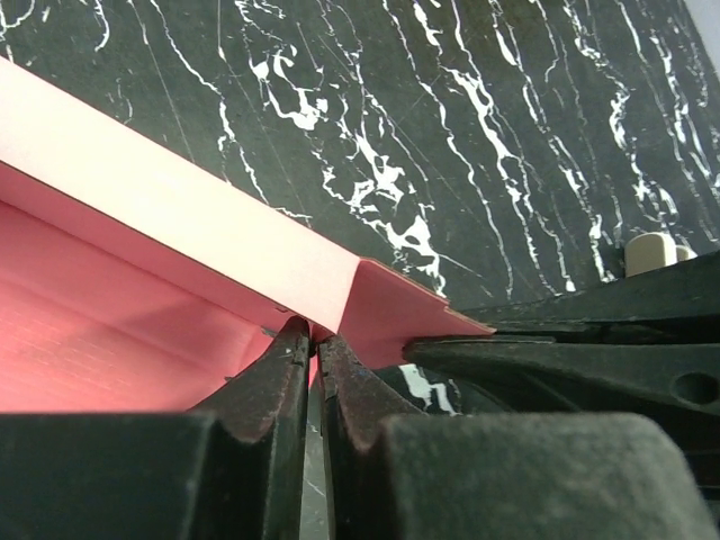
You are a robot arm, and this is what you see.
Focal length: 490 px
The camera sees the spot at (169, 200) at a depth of 111 millimetres.
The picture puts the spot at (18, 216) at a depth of 154 millimetres.
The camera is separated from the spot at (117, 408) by 161 millimetres.
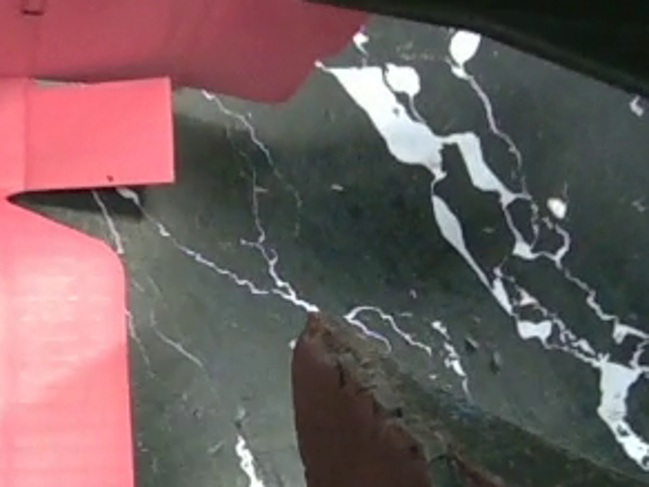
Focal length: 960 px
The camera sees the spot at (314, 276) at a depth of 197 millimetres.
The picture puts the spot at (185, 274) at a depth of 186 millimetres.
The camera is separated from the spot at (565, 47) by 152 millimetres.
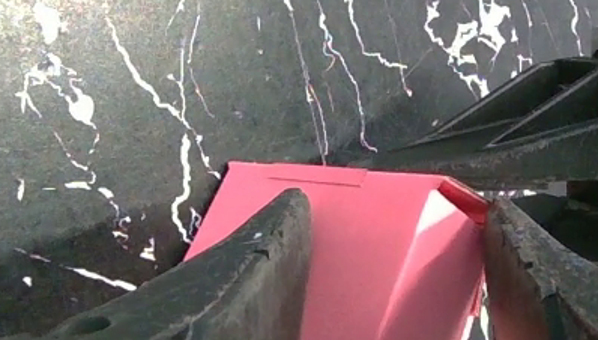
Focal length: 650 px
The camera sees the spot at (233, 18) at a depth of 192 millimetres.
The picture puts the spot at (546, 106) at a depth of 175 millimetres.
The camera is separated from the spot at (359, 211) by 144 millimetres.
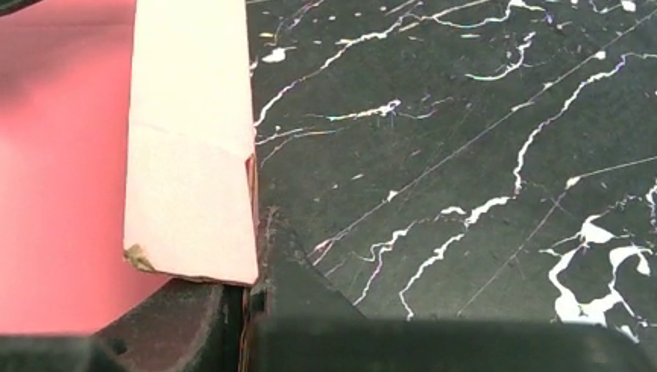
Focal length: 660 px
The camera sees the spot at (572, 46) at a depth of 262 millimetres.
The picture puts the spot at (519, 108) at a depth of 241 millimetres.
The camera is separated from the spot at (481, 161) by 227 millimetres.
